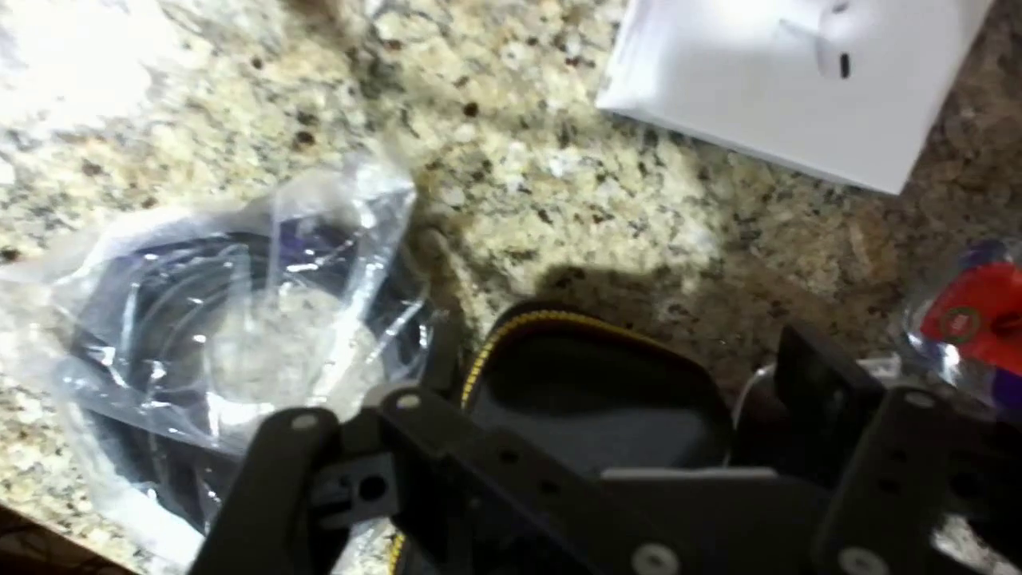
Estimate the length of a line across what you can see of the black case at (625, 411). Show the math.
True size ≈ 9.4 cm
Edges: (485, 342), (722, 460)
Apparent size = sqrt((722 - 485)^2 + (460 - 342)^2) = 265 px
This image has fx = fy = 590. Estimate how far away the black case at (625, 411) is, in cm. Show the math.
Distance from the camera = focal length * true size / apparent size = 590 * 9.4 / 265 = 20.9 cm
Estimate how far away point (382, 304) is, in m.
0.204
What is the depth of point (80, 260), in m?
0.185
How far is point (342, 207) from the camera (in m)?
0.177
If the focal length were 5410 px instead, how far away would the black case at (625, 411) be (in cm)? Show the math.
Distance from the camera = focal length * true size / apparent size = 5410 * 9.4 / 265 = 191.9 cm
